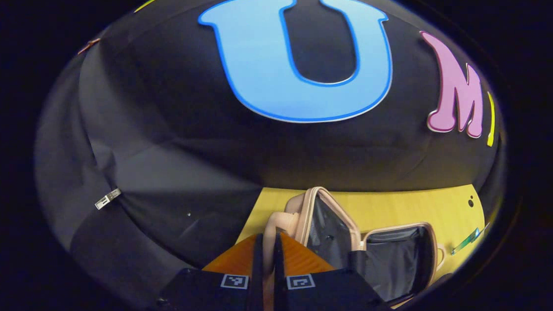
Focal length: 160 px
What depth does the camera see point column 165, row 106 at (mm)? 275 mm
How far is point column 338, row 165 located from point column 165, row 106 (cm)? 43.6 cm
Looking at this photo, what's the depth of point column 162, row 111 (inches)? 11.2 in
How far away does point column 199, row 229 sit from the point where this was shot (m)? 0.448 m
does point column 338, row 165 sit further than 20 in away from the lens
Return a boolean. false
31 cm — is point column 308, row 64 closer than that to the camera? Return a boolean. true
